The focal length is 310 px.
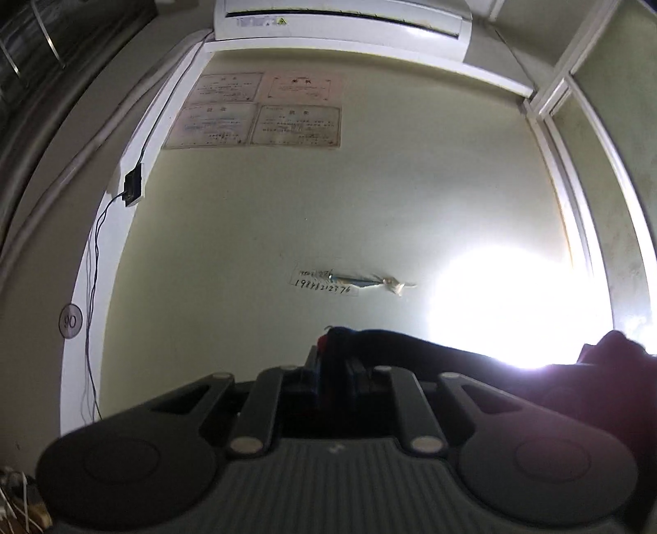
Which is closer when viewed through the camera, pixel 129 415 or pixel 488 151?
pixel 129 415

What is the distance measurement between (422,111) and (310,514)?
1116mm

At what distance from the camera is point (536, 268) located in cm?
76.1

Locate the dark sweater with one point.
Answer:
[415, 349]

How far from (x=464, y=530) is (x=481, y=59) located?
57.96 inches

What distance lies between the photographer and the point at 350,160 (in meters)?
0.831

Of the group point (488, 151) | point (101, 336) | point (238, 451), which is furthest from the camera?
point (488, 151)

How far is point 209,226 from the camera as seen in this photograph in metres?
0.731

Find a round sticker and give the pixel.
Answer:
(70, 322)

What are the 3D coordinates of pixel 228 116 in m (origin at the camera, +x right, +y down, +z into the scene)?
(-0.354, -0.537, 0.869)

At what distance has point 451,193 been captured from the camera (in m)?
0.818

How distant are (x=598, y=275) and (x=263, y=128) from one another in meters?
1.144

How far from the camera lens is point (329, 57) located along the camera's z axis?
1.005m

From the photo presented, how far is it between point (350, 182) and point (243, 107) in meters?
0.474

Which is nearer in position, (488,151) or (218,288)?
(218,288)

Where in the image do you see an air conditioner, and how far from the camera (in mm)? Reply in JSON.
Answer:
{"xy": [341, 19], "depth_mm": 873}

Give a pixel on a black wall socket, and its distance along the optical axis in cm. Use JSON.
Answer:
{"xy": [133, 189], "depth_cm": 60.8}

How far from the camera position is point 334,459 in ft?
0.185

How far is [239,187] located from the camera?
0.776 meters

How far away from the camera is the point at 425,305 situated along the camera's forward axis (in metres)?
0.714

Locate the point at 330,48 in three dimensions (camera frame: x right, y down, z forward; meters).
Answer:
(-0.022, -0.930, 0.987)
